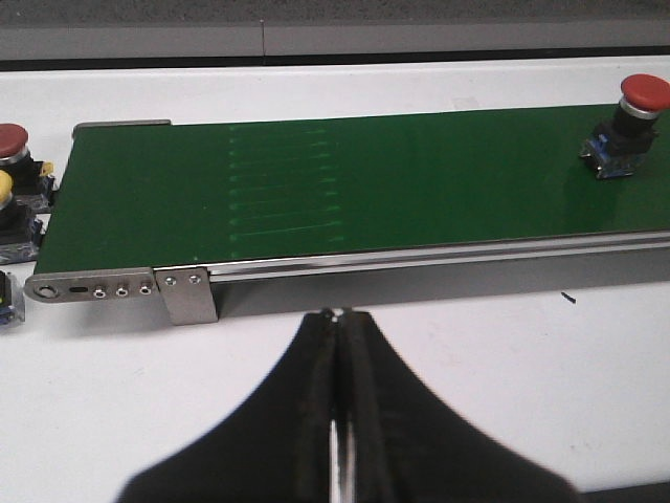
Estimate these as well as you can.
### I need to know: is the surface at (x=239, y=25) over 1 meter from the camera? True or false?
False.

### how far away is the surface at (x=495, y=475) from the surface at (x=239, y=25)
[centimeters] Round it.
Between the surface at (x=239, y=25) and the surface at (x=495, y=475), the distance is 61 centimeters.

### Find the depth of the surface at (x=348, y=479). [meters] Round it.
In camera coordinates, the surface at (x=348, y=479) has a depth of 0.10 meters.

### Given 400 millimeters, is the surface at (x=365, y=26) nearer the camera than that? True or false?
False.

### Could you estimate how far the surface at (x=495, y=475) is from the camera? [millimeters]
Looking through the camera, the surface at (x=495, y=475) is about 55 millimeters away.

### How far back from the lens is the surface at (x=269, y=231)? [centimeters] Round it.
Looking through the camera, the surface at (x=269, y=231) is about 37 centimeters away.

